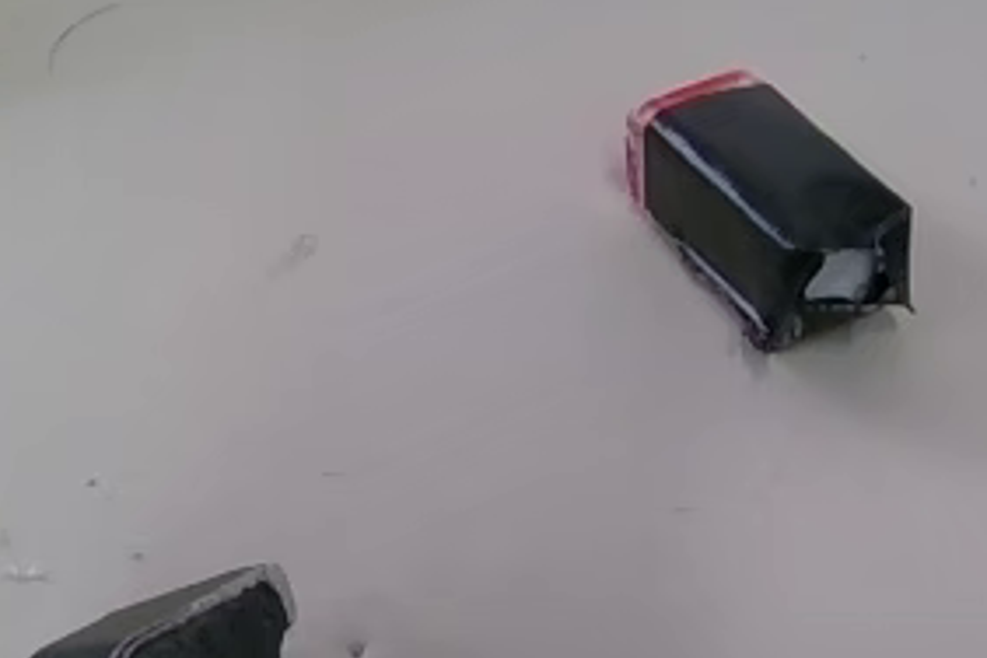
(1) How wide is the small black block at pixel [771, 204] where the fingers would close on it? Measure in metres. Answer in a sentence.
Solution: The small black block at pixel [771, 204] measures 0.018 m across.
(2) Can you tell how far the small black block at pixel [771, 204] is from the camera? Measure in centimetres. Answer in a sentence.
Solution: In this image, the depth of the small black block at pixel [771, 204] is roughly 12.3 cm.
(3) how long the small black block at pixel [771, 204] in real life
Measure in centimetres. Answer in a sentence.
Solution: Tip to tip, the small black block at pixel [771, 204] measures about 2.9 cm.
